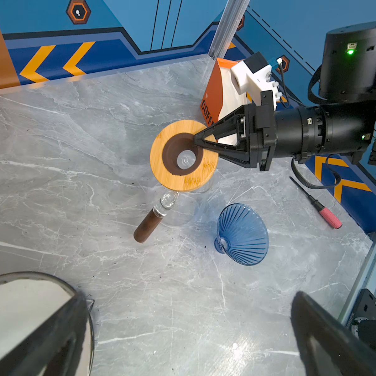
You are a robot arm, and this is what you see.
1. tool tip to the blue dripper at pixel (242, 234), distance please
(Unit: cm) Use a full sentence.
Right now, the blue dripper at pixel (242, 234) is 29.2 cm from the gripper tips.
